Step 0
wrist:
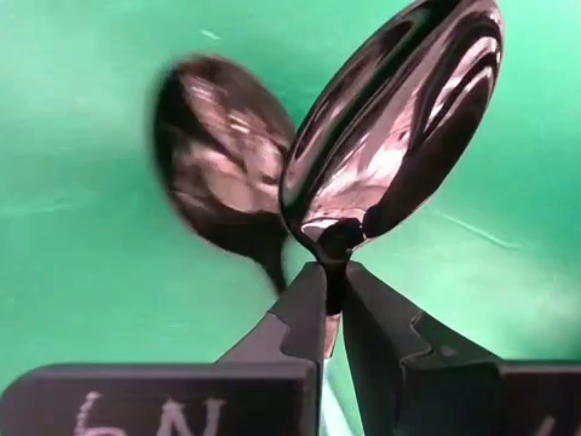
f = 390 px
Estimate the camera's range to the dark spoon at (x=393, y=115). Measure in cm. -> 8.5 centimetres
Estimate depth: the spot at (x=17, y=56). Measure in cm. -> 11.0 centimetres
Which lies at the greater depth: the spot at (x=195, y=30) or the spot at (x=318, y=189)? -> the spot at (x=195, y=30)
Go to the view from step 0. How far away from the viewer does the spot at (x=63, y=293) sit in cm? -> 13.1 centimetres
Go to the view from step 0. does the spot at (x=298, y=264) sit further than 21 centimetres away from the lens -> no
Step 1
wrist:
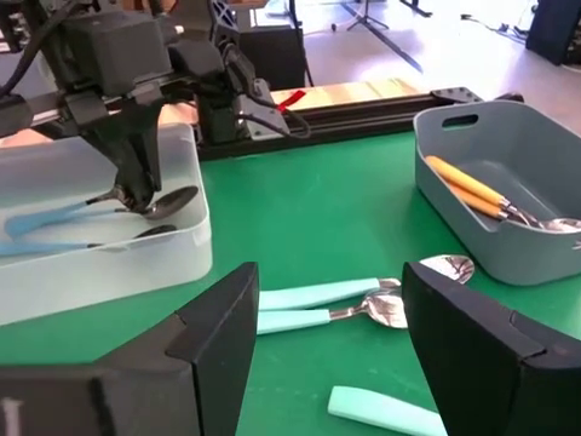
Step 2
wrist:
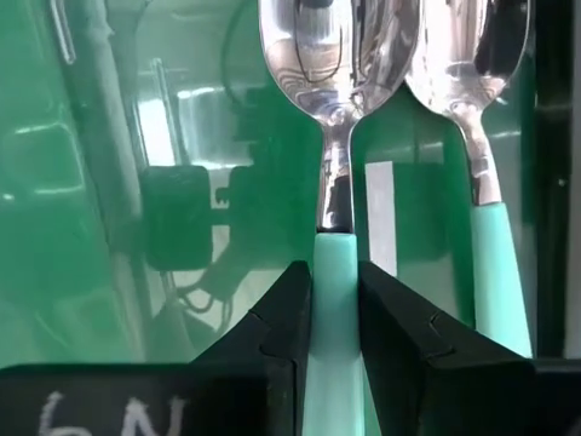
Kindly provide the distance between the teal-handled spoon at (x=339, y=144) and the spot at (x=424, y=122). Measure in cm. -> 3.8 centimetres
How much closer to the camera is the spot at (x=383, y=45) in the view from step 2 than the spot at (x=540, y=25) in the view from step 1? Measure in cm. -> 277.4 centimetres
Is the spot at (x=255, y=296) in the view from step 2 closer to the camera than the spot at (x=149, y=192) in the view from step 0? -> no
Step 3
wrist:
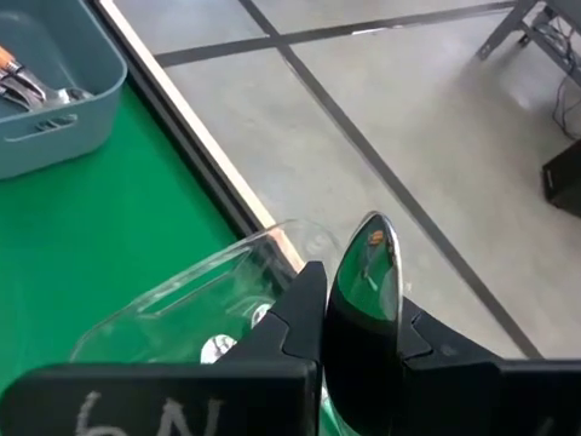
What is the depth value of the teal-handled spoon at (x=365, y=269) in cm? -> 7.8 centimetres
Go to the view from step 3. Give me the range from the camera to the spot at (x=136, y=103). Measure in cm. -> 38.5 centimetres
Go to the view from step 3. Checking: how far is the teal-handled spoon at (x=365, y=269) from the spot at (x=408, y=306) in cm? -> 1.1 centimetres
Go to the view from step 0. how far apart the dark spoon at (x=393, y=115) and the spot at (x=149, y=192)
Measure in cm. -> 7.8 centimetres
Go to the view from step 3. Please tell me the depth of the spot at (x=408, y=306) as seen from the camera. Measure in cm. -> 7.7 centimetres
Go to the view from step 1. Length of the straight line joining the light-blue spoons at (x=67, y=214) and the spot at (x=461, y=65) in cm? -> 308.9 centimetres
